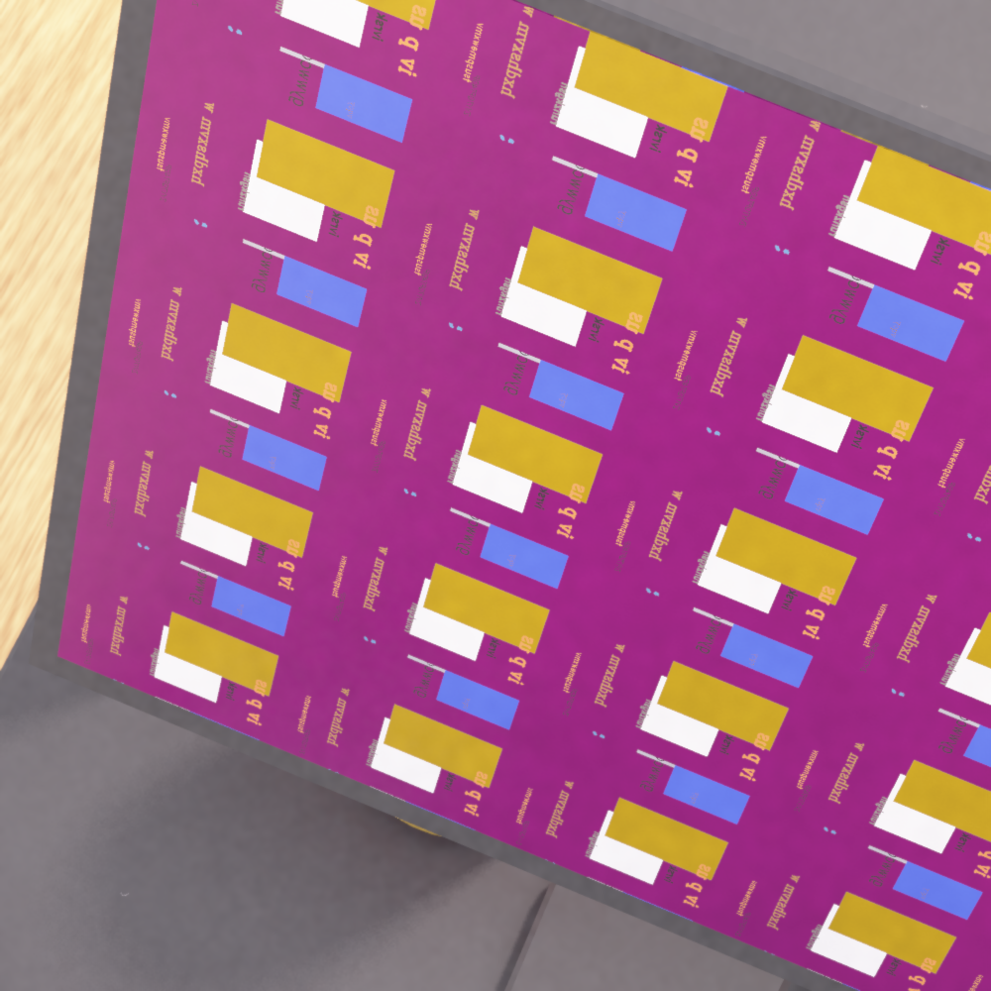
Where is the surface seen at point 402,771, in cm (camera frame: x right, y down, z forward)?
(-2.8, 8.3, 106.4)

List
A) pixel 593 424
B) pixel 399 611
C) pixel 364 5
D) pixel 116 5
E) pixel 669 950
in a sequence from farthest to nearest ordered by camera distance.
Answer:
pixel 116 5 > pixel 669 950 > pixel 399 611 > pixel 593 424 > pixel 364 5

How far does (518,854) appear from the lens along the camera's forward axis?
3.530 ft

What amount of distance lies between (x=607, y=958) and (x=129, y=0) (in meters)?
0.442

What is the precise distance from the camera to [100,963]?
1.158 meters

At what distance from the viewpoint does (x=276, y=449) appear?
0.972 metres

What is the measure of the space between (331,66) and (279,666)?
0.247 m

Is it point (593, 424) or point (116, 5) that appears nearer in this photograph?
point (593, 424)

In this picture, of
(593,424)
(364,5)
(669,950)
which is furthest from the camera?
(669,950)

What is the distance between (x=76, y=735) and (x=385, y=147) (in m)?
0.397

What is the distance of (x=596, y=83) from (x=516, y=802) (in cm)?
29.5

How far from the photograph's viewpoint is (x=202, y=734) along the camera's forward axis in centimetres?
108.9

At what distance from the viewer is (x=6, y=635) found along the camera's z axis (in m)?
2.276

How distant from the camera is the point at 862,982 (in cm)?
106.1

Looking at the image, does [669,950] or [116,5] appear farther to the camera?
[116,5]

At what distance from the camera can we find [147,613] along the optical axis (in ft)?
3.448

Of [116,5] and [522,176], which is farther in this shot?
[116,5]

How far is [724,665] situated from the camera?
972mm

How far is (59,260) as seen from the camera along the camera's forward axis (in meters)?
2.473

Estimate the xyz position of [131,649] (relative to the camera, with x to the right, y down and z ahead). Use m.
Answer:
(-0.110, 0.047, 1.067)

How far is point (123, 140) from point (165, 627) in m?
0.199

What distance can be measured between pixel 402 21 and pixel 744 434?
0.145m

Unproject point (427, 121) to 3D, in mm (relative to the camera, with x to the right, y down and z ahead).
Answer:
(-17, -91, 858)
